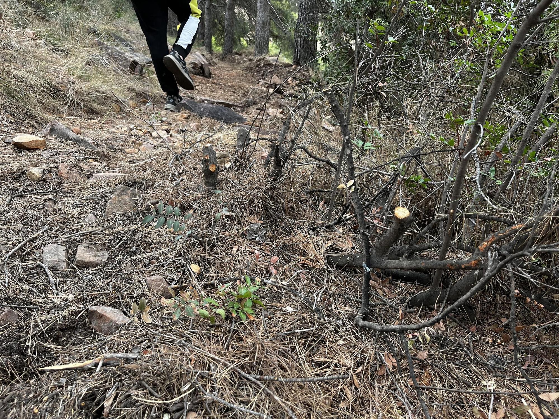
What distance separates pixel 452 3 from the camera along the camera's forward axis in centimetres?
303

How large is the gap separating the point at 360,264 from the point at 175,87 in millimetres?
3397

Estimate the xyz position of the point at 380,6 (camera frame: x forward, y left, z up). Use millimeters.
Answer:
(4066, -1146, 2310)

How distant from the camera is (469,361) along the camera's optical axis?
173 centimetres

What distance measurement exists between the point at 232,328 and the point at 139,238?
86 centimetres

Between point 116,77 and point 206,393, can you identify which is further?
point 116,77

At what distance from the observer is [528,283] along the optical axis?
77.7 inches

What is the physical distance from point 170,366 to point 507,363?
1564mm

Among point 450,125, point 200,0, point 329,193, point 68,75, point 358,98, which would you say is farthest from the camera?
point 200,0

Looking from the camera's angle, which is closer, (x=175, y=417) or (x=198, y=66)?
(x=175, y=417)

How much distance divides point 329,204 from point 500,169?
1.06 meters

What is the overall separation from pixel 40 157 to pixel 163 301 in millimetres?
1809

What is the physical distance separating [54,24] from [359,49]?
4701mm

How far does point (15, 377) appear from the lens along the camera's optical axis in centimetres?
137

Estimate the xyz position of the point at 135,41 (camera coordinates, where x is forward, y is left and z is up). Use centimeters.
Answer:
(689, 277, 324)

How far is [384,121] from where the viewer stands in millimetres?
2982

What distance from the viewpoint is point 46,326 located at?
1.55 m

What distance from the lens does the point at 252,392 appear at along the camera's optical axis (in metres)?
1.43

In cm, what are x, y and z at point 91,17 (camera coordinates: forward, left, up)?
(593, 311, 318)

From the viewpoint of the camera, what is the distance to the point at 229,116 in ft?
15.1

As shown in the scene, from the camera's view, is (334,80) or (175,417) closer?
(175,417)

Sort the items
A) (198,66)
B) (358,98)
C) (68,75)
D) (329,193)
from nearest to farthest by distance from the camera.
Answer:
(329,193), (358,98), (68,75), (198,66)

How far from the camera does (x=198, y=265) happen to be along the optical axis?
1.95 meters
